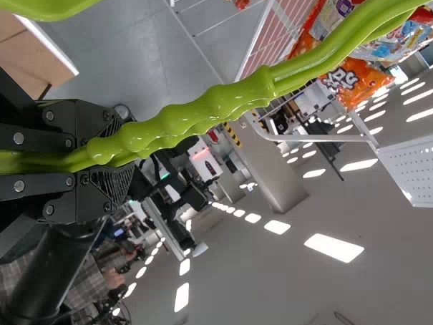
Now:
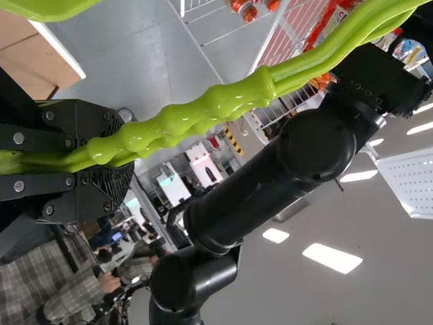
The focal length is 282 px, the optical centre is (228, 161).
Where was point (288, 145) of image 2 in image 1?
moved
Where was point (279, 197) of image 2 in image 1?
moved
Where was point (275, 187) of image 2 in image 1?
moved
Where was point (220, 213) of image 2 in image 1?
moved
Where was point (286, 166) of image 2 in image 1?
moved
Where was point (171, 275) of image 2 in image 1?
moved
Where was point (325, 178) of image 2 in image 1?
moved
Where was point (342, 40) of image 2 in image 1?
moved
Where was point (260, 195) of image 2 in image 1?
moved
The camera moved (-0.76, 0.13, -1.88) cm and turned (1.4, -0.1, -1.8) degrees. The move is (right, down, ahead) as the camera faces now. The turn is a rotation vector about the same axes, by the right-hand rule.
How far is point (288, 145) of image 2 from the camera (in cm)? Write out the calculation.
Match in image 1: it moved, so can't triangulate
Depth ≈ 28.0 cm
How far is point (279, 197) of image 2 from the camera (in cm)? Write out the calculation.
Match in image 1: it moved, so can't triangulate
Depth ≈ 30.2 cm
